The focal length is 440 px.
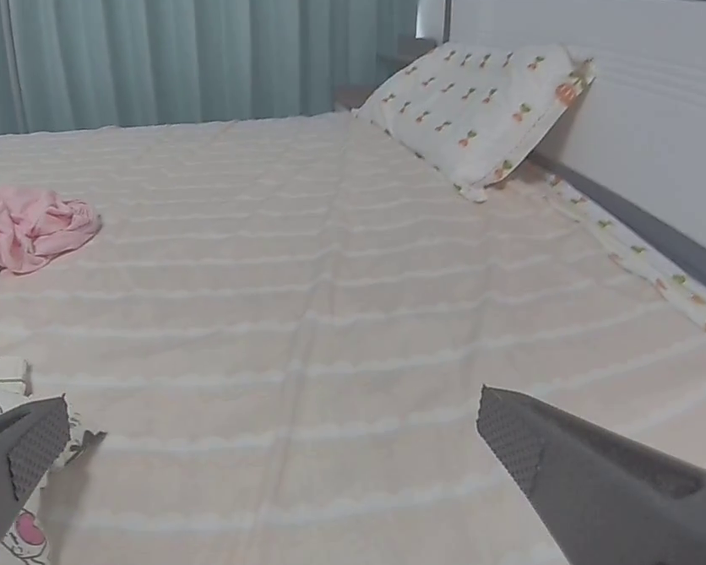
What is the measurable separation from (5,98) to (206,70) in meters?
0.864

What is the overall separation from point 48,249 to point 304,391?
0.470 metres

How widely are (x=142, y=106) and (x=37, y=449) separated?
178.2 cm

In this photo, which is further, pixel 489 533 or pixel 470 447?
pixel 470 447

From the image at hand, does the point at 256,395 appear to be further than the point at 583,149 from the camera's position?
No

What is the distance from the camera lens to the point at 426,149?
101.5cm

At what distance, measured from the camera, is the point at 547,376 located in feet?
1.585

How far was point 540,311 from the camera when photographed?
57.5 centimetres

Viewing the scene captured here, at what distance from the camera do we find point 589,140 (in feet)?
2.936

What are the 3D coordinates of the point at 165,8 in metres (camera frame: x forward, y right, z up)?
(1.326, -0.683, 1.022)

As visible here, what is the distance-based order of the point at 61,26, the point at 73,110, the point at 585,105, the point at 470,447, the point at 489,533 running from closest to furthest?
1. the point at 489,533
2. the point at 470,447
3. the point at 585,105
4. the point at 61,26
5. the point at 73,110

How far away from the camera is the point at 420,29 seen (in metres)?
1.617

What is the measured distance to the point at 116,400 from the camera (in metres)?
0.401

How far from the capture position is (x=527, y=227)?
774 mm

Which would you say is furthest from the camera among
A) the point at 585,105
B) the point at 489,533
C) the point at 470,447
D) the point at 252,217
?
the point at 585,105

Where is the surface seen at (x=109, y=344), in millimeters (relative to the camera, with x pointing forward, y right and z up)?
(463, -277, -83)

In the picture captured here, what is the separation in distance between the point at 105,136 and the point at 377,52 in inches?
45.76

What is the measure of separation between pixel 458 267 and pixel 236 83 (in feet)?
4.399

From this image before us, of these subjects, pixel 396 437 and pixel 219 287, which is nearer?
pixel 396 437

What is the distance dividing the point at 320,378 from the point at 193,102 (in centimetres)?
149.1

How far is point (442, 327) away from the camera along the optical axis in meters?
0.542

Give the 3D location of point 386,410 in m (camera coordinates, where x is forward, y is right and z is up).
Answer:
(0.432, 0.034, -0.124)

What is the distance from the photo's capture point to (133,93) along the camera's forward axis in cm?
147.1
